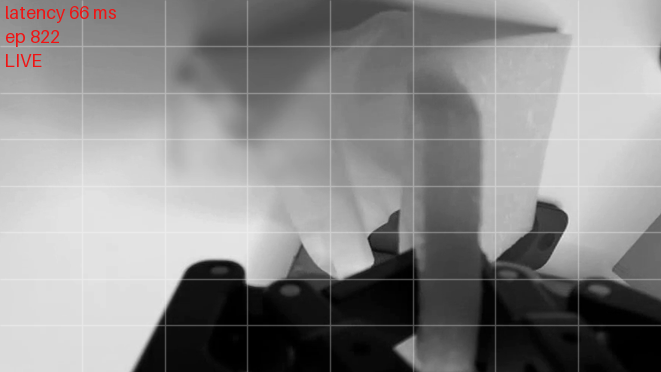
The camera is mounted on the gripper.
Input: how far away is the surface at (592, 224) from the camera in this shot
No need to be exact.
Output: 38 cm
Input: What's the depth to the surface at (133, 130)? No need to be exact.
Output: 24 cm
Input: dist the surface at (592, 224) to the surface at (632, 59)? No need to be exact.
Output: 11 cm
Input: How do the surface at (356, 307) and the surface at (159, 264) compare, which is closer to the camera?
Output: the surface at (356, 307)
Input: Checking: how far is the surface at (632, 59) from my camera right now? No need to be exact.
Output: 32 cm
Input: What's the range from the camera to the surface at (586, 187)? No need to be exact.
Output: 36 cm
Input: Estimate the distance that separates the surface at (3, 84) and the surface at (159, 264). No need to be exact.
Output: 11 cm
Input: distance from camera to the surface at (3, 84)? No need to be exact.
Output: 21 cm
